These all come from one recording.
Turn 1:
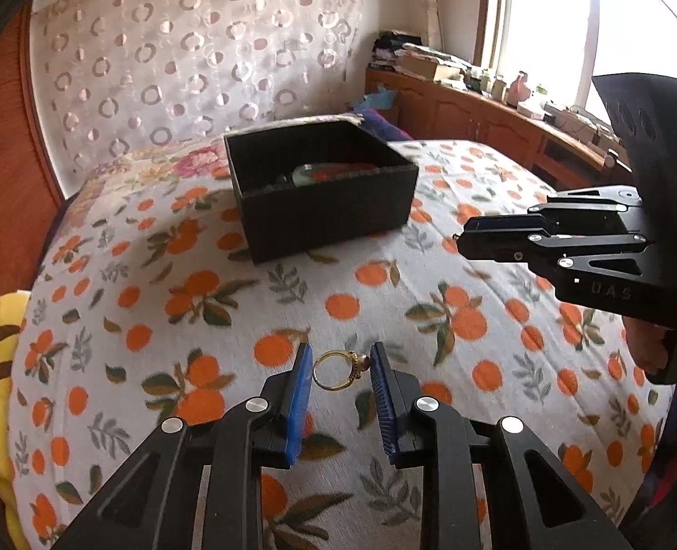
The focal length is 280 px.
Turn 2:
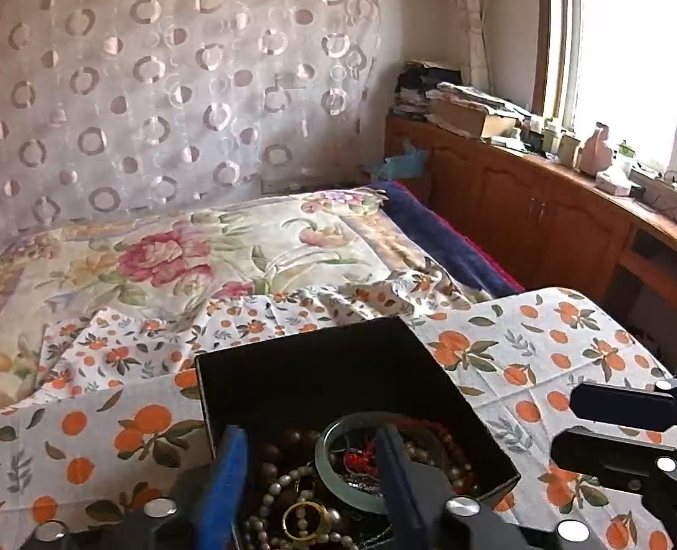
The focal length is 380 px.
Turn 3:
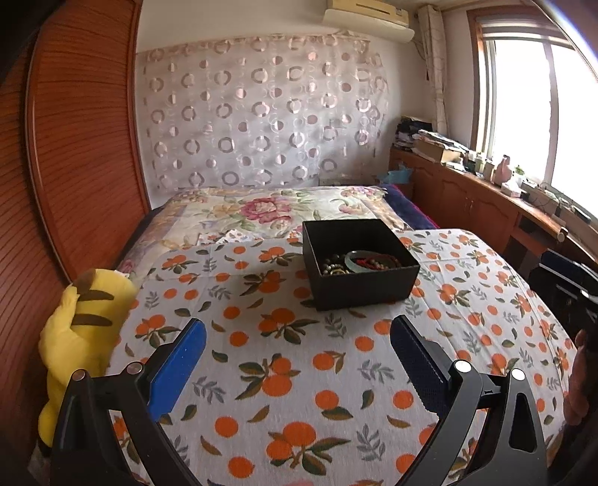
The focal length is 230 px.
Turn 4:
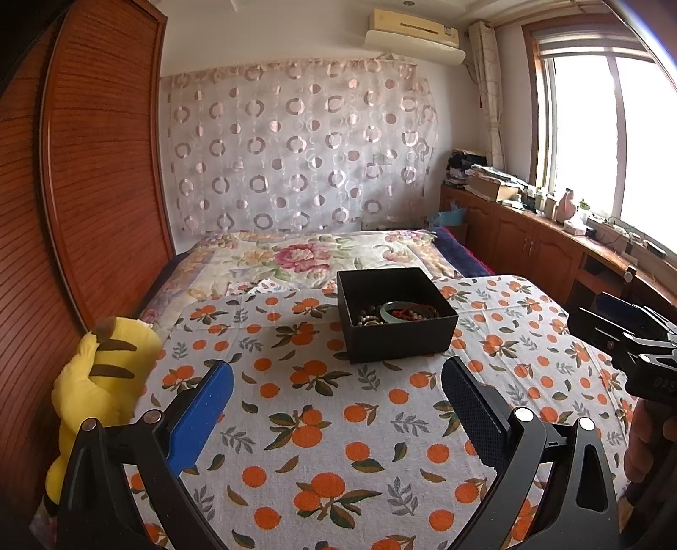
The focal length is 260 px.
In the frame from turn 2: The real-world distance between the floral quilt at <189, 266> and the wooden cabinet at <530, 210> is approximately 49.7 in.
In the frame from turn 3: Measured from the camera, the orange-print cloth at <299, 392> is 7.2 in away.
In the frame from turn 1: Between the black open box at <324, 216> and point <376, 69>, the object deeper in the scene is point <376, 69>.
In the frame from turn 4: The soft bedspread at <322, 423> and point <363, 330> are 4.1 in apart.
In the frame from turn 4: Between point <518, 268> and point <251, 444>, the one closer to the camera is point <251, 444>.
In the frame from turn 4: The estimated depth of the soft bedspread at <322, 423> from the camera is 8.8 in.
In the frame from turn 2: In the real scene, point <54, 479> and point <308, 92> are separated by 80.2 in, point to point.
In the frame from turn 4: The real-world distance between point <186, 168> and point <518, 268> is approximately 101.7 in.
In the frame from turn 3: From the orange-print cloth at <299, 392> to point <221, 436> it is 3.3 in.
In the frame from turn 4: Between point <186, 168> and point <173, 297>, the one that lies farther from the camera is point <186, 168>.
